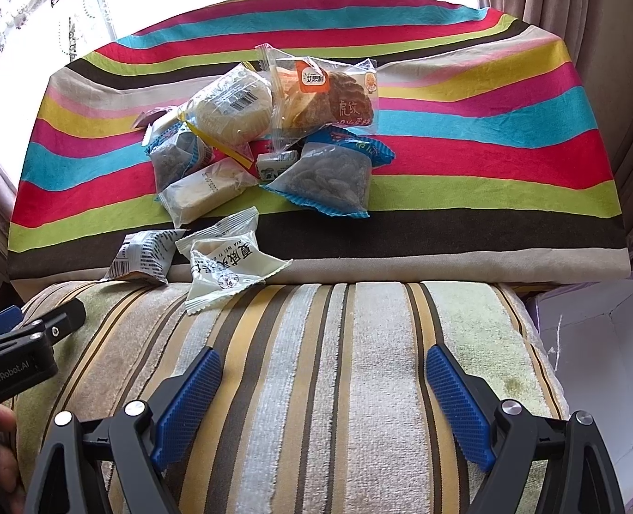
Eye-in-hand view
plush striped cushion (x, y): (323, 382)
